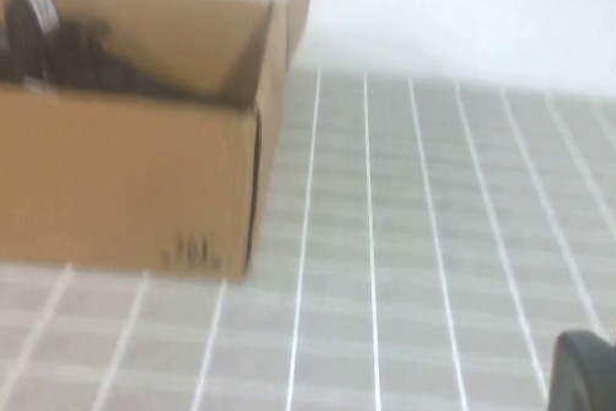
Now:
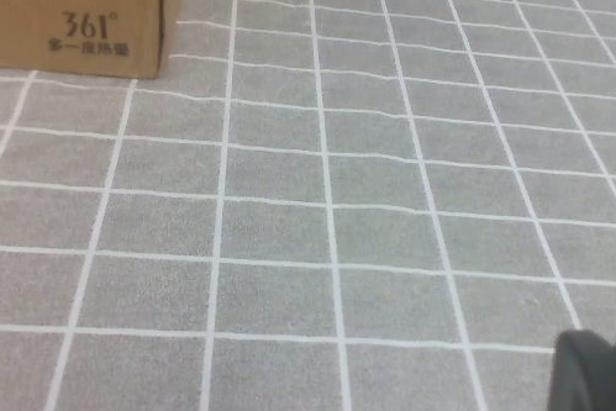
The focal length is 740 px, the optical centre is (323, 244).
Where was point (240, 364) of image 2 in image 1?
out of view
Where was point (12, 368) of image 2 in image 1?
out of view
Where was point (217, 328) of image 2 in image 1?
out of view
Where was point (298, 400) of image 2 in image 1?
out of view
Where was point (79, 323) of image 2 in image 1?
out of view
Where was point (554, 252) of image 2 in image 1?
out of view
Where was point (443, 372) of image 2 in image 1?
out of view
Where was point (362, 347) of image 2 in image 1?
out of view
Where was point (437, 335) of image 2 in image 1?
out of view
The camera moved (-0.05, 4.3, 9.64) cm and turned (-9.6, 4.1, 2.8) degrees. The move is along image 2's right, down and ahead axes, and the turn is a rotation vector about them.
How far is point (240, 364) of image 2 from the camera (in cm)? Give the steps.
In image 1: out of view, so can't triangulate
Depth ~ 31.4 cm
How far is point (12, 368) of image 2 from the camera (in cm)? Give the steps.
In image 1: out of view, so can't triangulate
Depth ~ 29.7 cm
